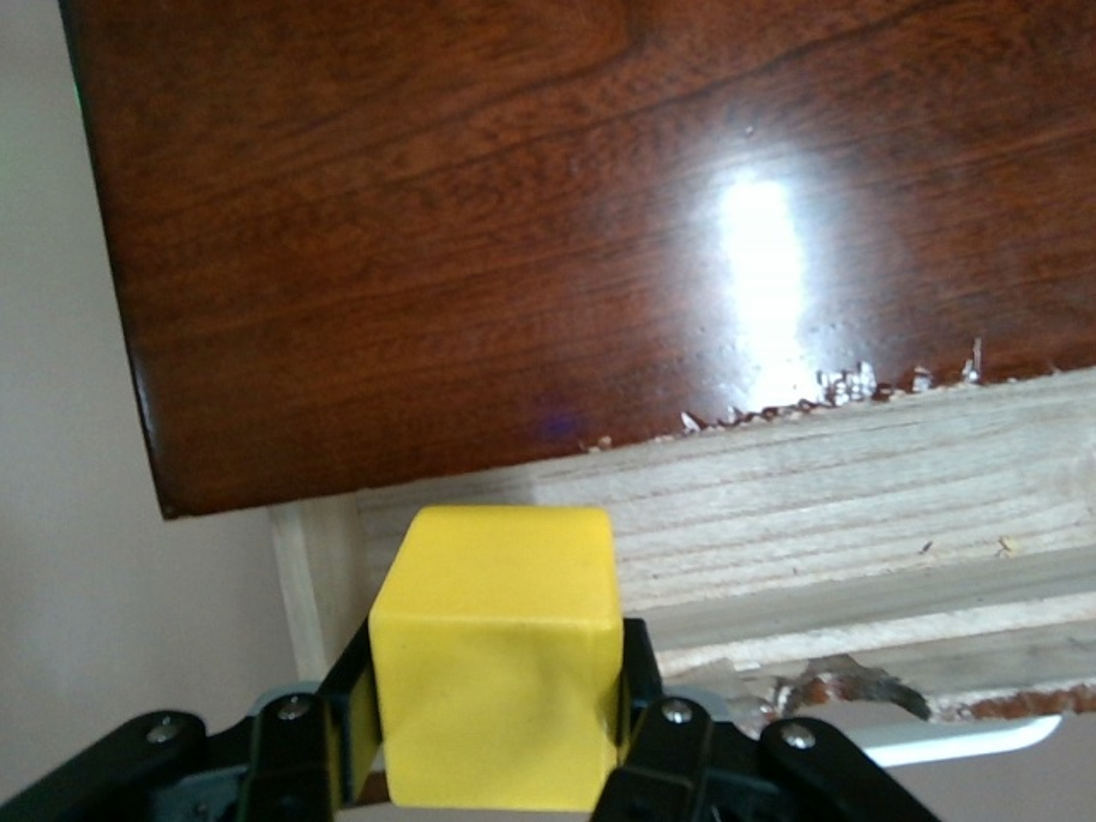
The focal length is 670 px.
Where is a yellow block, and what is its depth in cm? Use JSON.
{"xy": [497, 625], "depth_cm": 12.9}
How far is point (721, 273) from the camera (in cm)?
15.5
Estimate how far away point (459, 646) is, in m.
0.13
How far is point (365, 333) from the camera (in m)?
0.16
